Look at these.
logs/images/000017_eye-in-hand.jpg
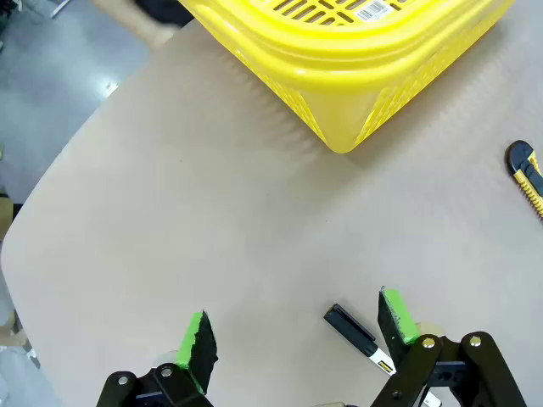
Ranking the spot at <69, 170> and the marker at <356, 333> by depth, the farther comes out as the spot at <69, 170>.
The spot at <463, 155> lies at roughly 234 mm from the camera.
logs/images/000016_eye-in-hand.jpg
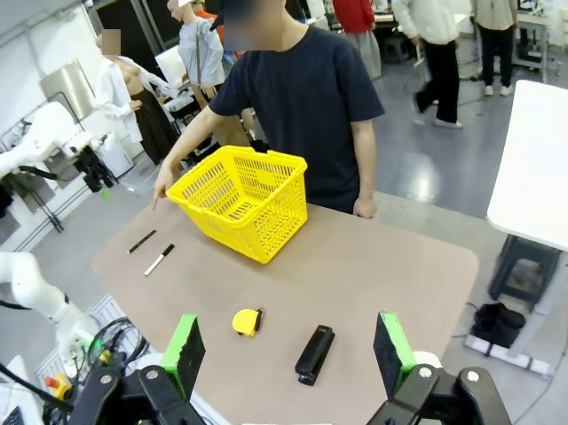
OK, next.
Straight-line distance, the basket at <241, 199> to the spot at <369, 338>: 653 mm.
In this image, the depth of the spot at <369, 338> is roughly 604 mm.
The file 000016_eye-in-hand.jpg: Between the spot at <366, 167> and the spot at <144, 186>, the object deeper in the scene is the spot at <144, 186>.
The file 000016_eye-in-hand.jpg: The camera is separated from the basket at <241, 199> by 1089 mm.
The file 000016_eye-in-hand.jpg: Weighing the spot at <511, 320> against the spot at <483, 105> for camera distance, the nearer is the spot at <511, 320>.
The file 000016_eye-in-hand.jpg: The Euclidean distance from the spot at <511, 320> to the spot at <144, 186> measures 3494 mm.
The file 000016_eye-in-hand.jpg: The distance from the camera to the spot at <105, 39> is 2022 mm.
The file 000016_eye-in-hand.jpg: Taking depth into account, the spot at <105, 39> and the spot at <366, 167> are 2368 mm apart.
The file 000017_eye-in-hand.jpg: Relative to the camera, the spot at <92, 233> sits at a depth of 289 mm.
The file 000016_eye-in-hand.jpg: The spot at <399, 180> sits 2237 mm from the camera.
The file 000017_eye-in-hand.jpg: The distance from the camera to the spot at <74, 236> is 294 mm.
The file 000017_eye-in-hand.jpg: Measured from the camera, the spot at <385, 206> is 242 mm away.
